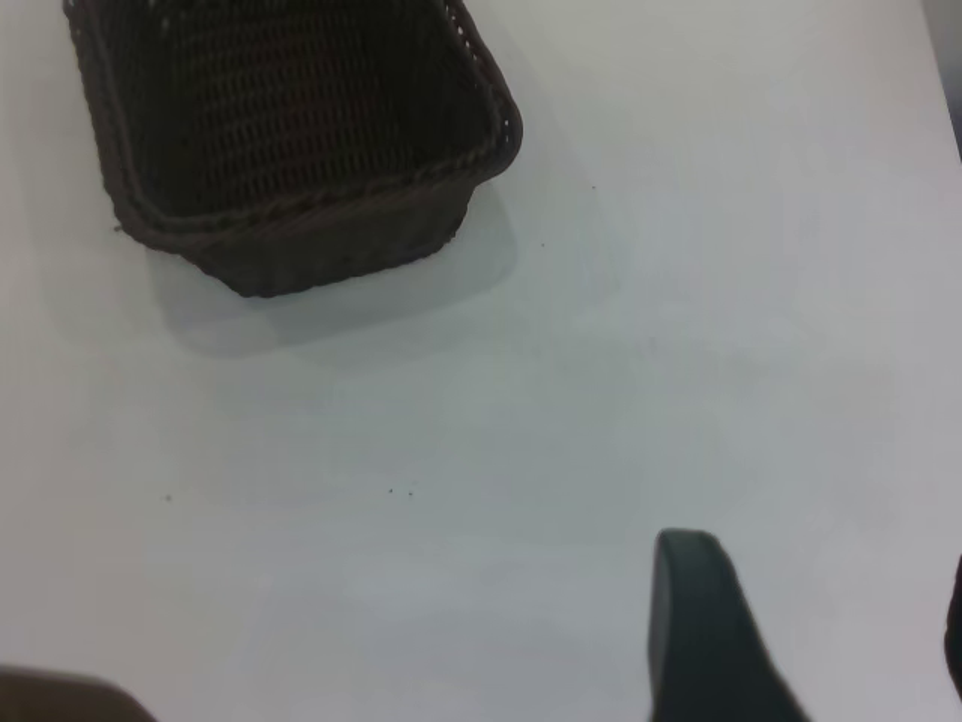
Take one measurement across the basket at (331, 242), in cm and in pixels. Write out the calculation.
Physical span ≈ 19.6 cm
Edges: (96, 148), (519, 148)
Span in the image = 519 − 96 = 423 px
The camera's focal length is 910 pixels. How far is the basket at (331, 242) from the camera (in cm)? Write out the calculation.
Depth = focal length × physical span ÷ span in the image = 910 × 19.6 ÷ 423 = 42.2 cm
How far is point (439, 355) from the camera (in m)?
0.504
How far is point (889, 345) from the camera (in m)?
0.529
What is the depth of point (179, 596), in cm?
42.9
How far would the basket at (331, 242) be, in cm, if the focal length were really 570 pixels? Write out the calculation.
Depth = focal length × physical span ÷ span in the image = 570 × 19.6 ÷ 423 = 26.4 cm
